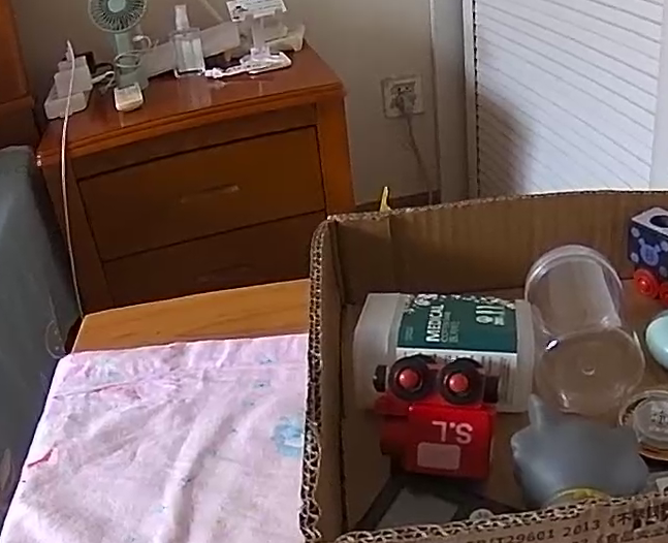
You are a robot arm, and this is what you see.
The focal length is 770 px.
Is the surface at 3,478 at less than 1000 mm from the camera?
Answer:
Yes
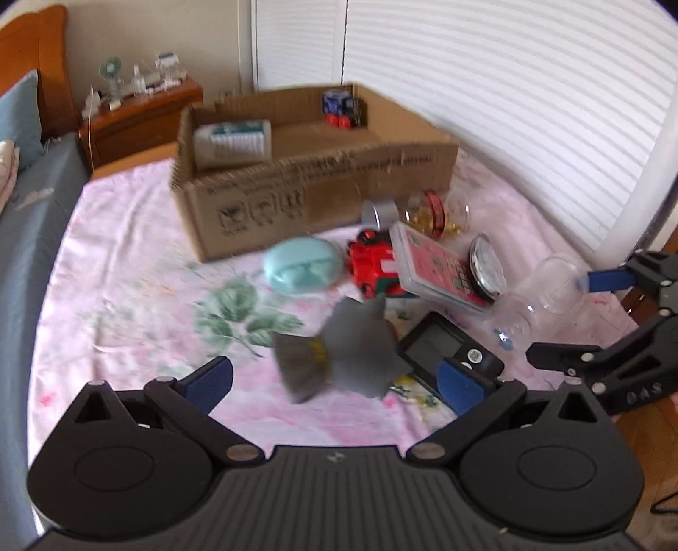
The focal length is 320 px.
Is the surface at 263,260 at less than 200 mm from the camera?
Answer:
No
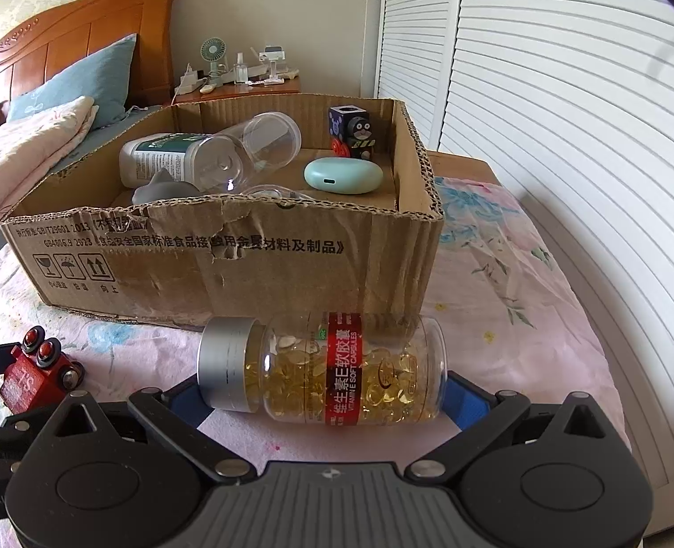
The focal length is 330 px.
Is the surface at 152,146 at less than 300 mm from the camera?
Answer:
Yes
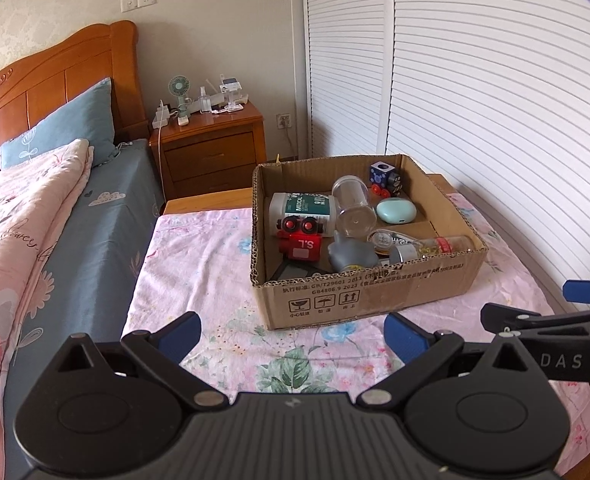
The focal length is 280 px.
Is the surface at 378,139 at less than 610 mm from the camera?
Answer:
No
